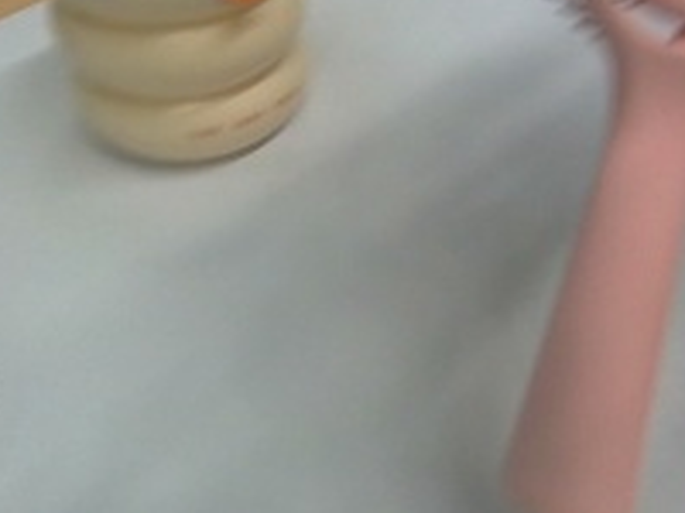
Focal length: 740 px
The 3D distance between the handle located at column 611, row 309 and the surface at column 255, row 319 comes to 0.123 m.
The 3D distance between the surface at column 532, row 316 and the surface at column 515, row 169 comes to 0.073 m.
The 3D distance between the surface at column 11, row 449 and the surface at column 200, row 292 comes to 0.079 m.
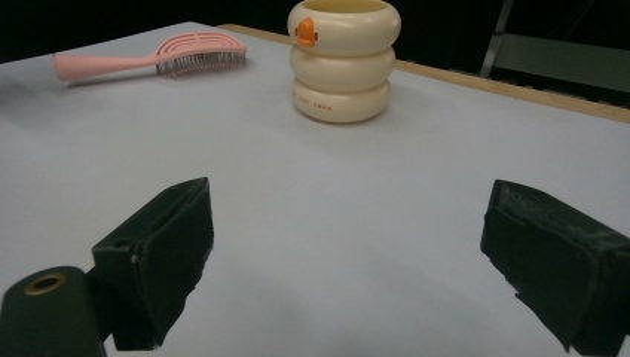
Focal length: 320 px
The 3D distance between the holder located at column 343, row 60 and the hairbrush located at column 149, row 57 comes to 0.268 m.
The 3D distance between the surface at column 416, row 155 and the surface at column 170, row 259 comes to 0.241 m.
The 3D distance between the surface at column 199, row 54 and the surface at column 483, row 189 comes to 0.363 m.
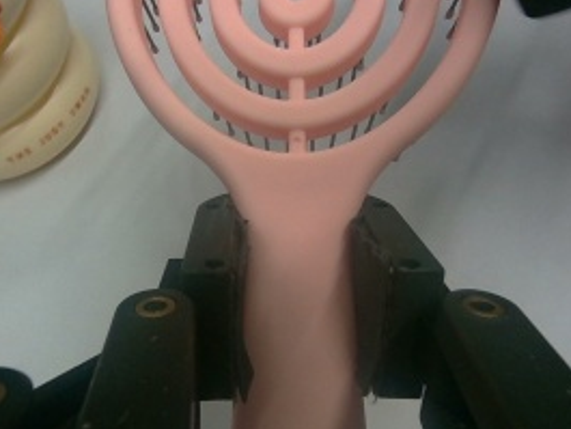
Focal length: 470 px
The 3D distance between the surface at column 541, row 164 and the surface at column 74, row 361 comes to 0.213 m.
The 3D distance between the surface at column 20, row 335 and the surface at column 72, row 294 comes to 0.027 m.
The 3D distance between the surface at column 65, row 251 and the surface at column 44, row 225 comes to 0.020 m.
